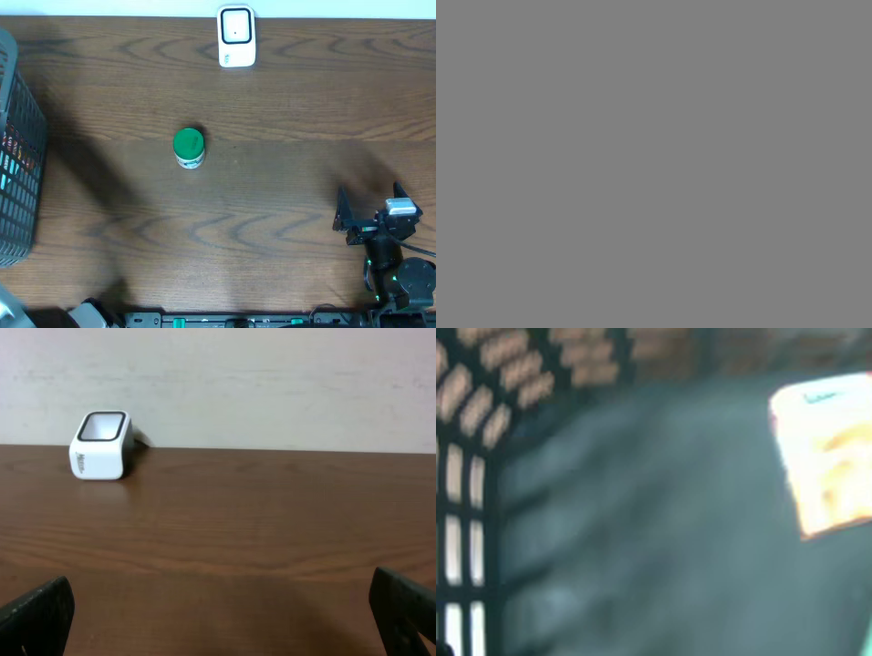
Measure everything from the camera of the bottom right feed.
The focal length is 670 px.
the basket located at (x=643, y=640) further than 60 cm from cam
Yes or no?
no
How far from pixel (x=592, y=519) is the basket located at (x=643, y=640)?
6.4 cm
Does pixel (x=820, y=380) fall at a range of less than 20 cm from the camera? Yes or no?
no
Say how far pixel (x=510, y=654) is from pixel (x=820, y=380).
19.9 cm
Can you estimate how far pixel (x=725, y=406) is from pixel (x=740, y=370)?
2.3 cm
What's the range from the camera to pixel (x=725, y=406)?
34.2 cm
